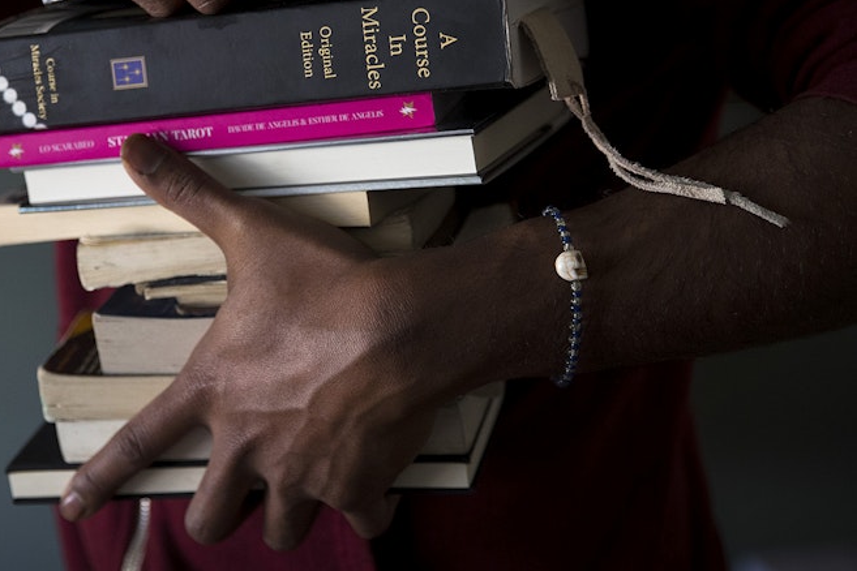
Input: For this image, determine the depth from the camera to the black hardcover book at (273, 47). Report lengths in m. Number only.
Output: 0.652
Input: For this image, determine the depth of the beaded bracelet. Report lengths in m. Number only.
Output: 0.636
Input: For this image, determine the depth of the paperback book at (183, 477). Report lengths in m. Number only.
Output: 0.726
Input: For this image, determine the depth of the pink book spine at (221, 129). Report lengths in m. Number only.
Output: 0.677
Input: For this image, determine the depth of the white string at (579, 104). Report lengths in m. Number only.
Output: 0.646
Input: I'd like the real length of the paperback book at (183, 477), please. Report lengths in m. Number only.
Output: 0.213
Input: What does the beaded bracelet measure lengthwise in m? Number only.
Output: 0.069
